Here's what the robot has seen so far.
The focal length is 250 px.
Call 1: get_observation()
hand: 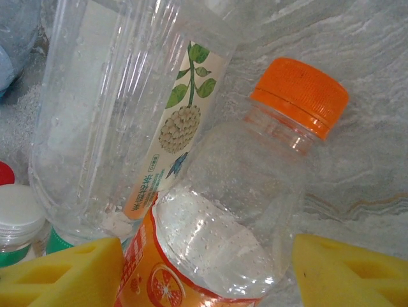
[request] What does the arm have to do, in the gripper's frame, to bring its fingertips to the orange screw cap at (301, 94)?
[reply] Right by 28 mm, up by 56 mm and forward by 6 mm.
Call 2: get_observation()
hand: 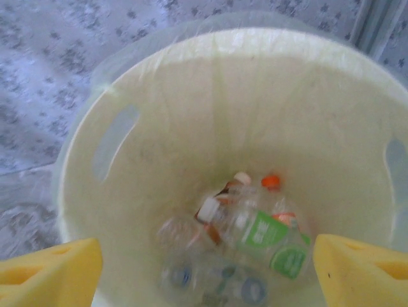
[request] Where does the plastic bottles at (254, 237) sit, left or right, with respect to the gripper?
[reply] Right.
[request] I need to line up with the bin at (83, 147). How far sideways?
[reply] Left by 103 mm.
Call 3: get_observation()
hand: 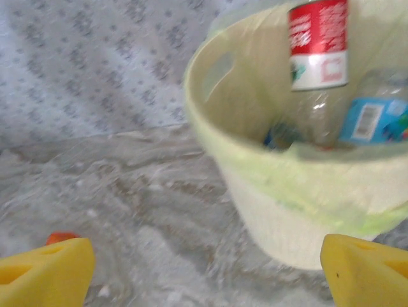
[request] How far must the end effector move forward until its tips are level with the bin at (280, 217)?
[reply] 125 mm.
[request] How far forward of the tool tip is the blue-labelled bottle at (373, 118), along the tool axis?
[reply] 174 mm.
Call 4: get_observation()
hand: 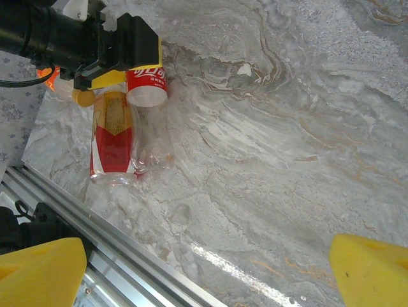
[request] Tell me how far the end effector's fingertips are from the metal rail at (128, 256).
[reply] 345 mm.
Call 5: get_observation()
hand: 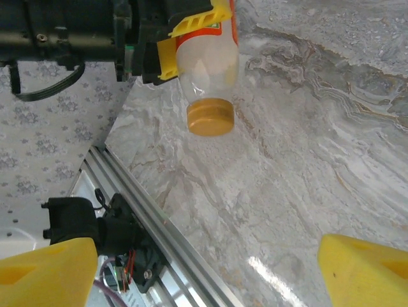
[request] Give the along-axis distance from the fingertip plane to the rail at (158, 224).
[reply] 258 mm.
